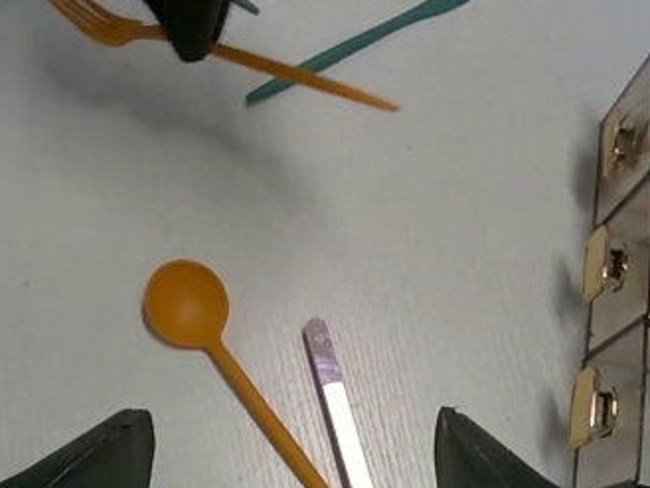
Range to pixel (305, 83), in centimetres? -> around 47.4 centimetres
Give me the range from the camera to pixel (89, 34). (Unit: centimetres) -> around 47.0 centimetres
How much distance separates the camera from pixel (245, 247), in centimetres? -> around 42.1 centimetres
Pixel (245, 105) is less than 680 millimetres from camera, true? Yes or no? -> yes
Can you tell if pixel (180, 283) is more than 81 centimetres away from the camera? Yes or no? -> no
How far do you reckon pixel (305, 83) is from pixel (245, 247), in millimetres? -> around 114 millimetres
